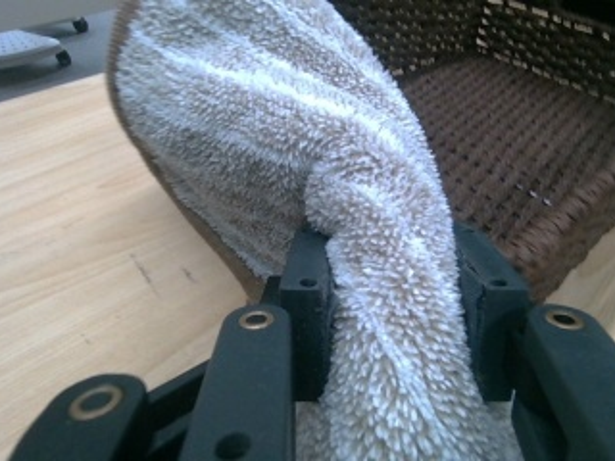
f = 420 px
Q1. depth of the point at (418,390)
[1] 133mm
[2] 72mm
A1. [2]

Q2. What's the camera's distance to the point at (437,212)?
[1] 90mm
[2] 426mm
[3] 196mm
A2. [1]

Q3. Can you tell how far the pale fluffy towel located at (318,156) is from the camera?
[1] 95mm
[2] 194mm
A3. [1]

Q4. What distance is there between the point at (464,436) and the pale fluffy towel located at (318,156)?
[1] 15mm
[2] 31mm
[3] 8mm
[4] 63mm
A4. [4]

